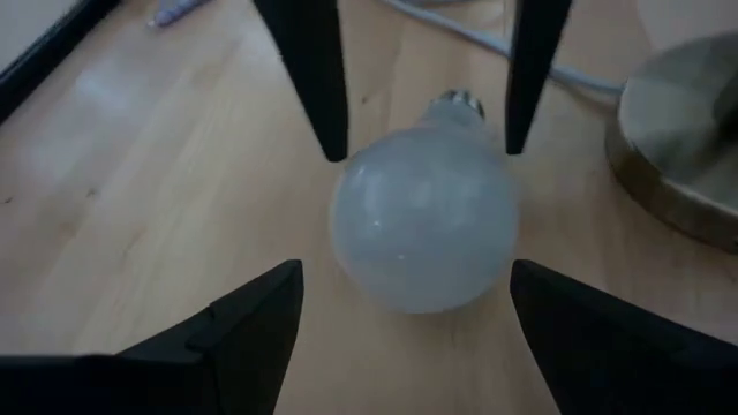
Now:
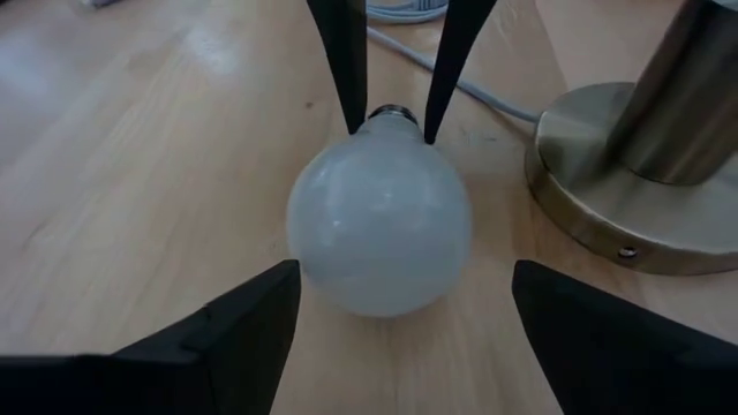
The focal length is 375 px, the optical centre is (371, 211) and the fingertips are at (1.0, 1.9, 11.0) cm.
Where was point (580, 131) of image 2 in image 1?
[673, 99]
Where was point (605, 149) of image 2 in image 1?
[711, 117]
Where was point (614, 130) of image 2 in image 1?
[719, 95]
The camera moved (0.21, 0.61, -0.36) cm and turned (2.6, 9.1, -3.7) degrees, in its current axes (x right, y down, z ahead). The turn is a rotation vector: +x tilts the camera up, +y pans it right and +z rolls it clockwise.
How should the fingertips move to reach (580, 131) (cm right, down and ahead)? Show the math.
Same point in image 1: (673, 99)
Lens distortion: small, but the parallax is too slight for a reliable depth
Estimated depth ≈ 16.0 cm
Right of the camera = (x - centre x) × depth / focal length = (580 - 371) × 16.0 / 375 = 8.9 cm
Down from the camera = (y - centre y) × depth / focal length = (131 - 211) × 16.0 / 375 = -3.4 cm
Offset = (right, down, depth) - fingertips = (8.9, -3.4, 16.0) - (1.0, 1.9, 11.0) = (7.9, -5.3, 5.0) cm
Between the fingers? no
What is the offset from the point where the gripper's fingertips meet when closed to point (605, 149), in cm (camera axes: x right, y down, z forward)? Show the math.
Same point in image 1: (711, 117)
Lens distortion: small
Corrected for the turn = (711, 117) rotated by (-2.6, -9.1, 3.7) degrees = (617, 162)
Parallax in y = 162 - 149 = 13 px
Pixels from centre = 162 - 211 = -49 px
Depth = (focal length × move down - pixels from centre × move ahead) / parallax = (375 × 0.61 - (-49) × (-0.36)) / 13 = (228.75 - 17.64) / 13 = 211.11 / 13 = 16.2 cm
Right of the camera = (x - centre x) × depth / focal length = (605 - 371) × 16.2 / 375 = 10.1 cm
Down from the camera = (y - centre y) × depth / focal length = (149 - 211) × 16.2 / 375 = -2.7 cm
Offset = (right, down, depth) - fingertips = (10.1, -2.7, 16.2) - (1.0, 1.9, 11.0) = (9.1, -4.6, 5.2) cm
Between the fingers? no
